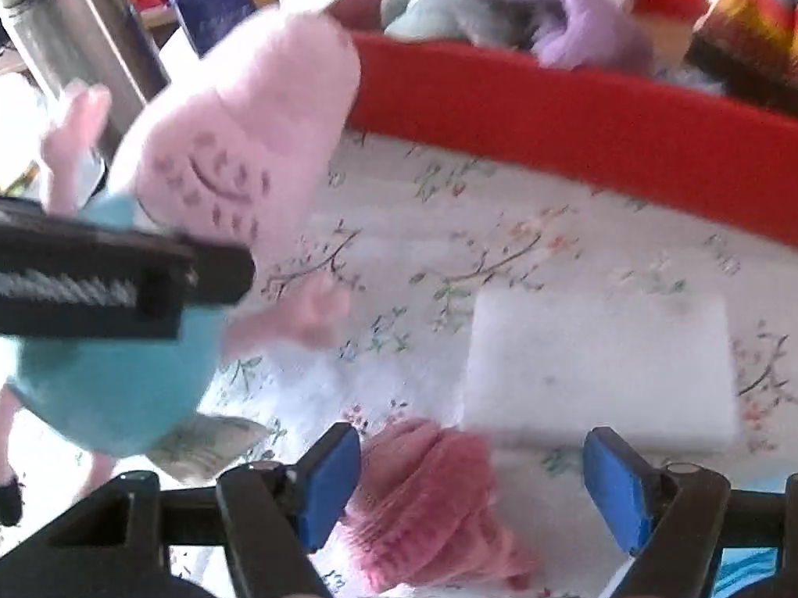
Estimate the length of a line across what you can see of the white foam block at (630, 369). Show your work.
Physical size: about 9.8 cm
Edge pixels: (464, 364), (735, 373)
Size in the image = sqrt((735 - 464)^2 + (373 - 364)^2) = 271 px
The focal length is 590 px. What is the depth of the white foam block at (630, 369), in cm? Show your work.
Depth = focal length * physical size / size in the image = 590 * 9.8 / 271 = 21.3 cm
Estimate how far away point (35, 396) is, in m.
0.119
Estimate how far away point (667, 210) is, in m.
0.254
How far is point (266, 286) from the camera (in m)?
0.257
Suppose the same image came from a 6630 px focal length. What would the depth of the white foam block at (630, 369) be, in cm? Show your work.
Depth = focal length * physical size / size in the image = 6630 * 9.8 / 271 = 239.8 cm
